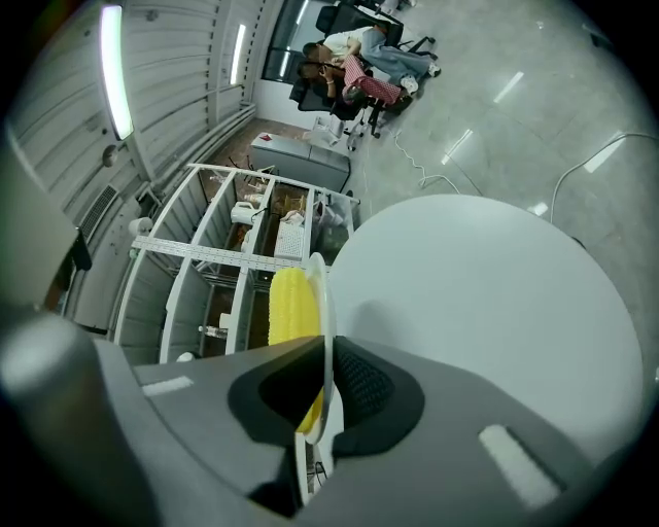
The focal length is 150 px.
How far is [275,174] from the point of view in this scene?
1803 mm

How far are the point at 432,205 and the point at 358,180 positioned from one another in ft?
6.425

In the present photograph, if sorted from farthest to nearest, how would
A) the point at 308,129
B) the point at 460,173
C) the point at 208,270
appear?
1. the point at 308,129
2. the point at 208,270
3. the point at 460,173

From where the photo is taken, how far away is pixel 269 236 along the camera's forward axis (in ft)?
5.615

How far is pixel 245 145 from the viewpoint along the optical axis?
2.442 meters

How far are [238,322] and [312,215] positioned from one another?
3.608 feet

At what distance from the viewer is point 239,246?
4.491ft

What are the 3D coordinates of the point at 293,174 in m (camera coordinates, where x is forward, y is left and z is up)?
(2.045, 0.541, 1.266)

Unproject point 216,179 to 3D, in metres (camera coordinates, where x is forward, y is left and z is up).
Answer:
(1.252, 1.157, 0.832)

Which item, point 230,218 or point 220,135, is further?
point 220,135

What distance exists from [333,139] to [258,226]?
1773mm

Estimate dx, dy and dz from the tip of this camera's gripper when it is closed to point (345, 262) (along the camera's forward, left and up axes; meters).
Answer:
(0.156, -0.031, 0.051)

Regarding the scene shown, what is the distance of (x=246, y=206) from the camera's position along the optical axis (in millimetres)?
1265

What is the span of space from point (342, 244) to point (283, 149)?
1.614 meters

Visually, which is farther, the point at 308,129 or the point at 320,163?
the point at 308,129

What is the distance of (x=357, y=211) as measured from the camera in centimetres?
169.3

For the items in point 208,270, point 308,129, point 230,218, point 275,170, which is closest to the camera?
point 208,270

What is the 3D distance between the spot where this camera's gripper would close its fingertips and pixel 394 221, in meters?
0.130

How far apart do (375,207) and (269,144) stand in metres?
1.700

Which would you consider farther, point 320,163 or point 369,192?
point 320,163

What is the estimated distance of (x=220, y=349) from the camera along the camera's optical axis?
1130 mm

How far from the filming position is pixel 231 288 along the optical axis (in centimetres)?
137.8

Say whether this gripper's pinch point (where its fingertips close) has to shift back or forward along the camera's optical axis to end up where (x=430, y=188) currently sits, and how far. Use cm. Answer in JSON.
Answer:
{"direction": "forward", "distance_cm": 67.8}

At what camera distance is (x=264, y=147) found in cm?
168.4

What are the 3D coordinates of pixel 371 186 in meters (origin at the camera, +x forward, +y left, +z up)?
(1.483, -0.410, 0.773)

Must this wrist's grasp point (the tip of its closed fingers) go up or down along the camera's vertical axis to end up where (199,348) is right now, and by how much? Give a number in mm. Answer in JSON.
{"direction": "down", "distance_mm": 700}

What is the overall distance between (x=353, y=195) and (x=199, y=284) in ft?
6.224
